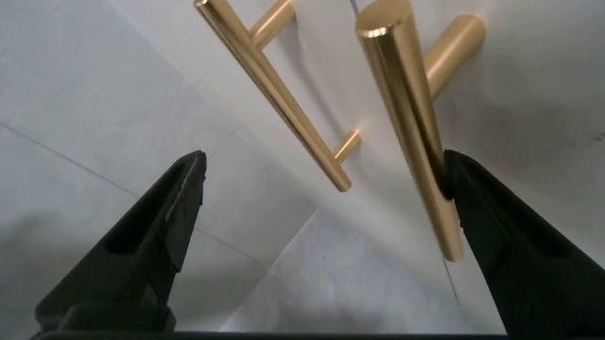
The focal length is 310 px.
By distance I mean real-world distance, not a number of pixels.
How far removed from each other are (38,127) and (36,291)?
1.135ft

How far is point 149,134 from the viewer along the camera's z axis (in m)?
0.66

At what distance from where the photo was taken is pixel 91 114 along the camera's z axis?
590 mm

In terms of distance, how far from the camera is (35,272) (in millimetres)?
624

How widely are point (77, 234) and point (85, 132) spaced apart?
222mm

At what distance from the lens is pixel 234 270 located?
930 mm

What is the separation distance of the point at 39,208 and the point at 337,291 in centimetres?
64.8

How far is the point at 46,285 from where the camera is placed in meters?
0.64

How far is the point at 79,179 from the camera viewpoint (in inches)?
24.23

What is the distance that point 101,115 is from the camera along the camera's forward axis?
1.974 feet

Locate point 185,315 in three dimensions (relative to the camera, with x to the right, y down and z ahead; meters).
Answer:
(-0.339, 0.432, 0.907)

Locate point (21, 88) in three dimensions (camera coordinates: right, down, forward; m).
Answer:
(-0.468, -0.136, 0.514)

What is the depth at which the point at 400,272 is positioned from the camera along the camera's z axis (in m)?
0.68

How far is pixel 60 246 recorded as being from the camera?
63.6 cm

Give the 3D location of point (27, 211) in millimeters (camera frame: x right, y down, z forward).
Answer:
(-517, 79, 583)

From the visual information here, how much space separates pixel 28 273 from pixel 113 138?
318 mm

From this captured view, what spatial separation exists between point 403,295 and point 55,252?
28.86 inches

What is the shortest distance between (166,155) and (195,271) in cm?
35.8
